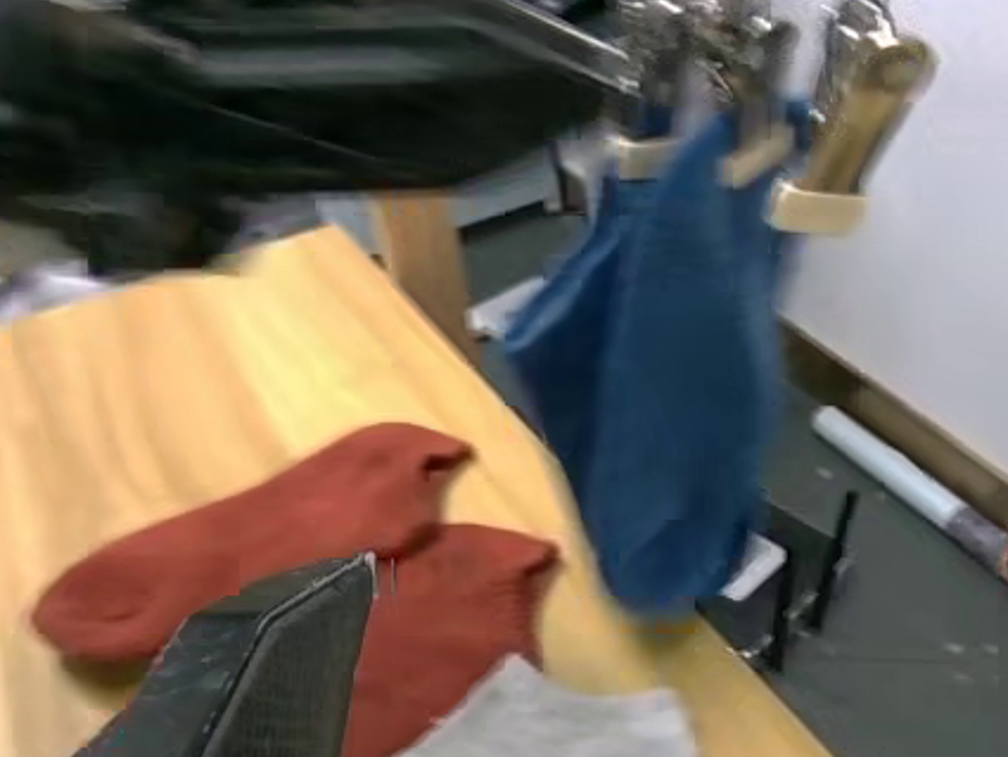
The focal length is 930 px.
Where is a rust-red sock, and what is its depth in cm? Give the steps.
Pixel: (368, 494)
Edge pixels: (52, 642), (468, 451)
Apparent size = √((468 − 52)² + (642 − 451)²) = 458 px
Real size ≈ 18.4 cm
Distance = focal length × real size ÷ apparent size = 930 × 18.4 ÷ 458 = 37.4 cm
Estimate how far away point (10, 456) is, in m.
0.46
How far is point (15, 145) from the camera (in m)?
0.14
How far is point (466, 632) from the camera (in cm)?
34.8
